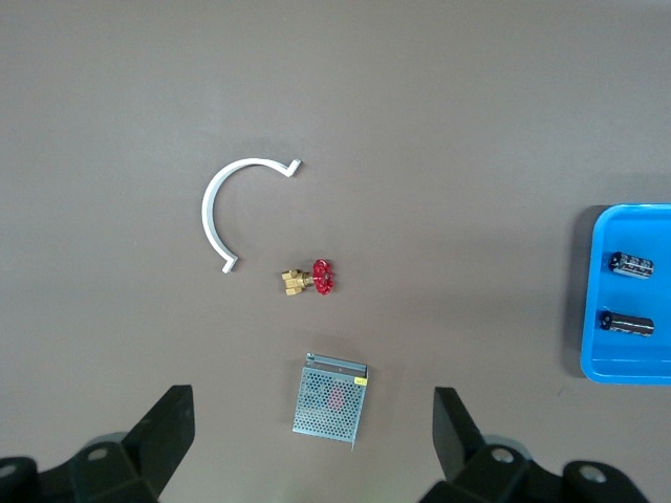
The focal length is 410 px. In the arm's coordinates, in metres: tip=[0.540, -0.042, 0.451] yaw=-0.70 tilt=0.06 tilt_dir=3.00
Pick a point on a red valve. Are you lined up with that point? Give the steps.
Red valve: at (322, 275)
Where the gripper would land: (348, 259)
Offset right in the picture ~ -0.038 m
Offset up in the picture ~ -0.016 m
Picture right, in the arm's axes = (cos(yaw), sin(yaw)) = (cos(-0.70), sin(-0.70)) = (0.765, -0.644)
Picture up, in the arm's axes = (-sin(yaw), cos(yaw)) = (0.644, 0.765)
Move = offset right * picture right + offset up * picture up = -0.038 * (0.765, -0.644) + (-0.016) * (0.644, 0.765) = (-0.039, 0.012) m
Target = tip + move = (0.540, -0.042) + (-0.039, 0.012) = (0.501, -0.030) m
Length of the move = sqrt((-0.039)**2 + 0.012**2) = 0.041 m
Lined up (within 0.02 m)? 0.041 >= 0.02, so no
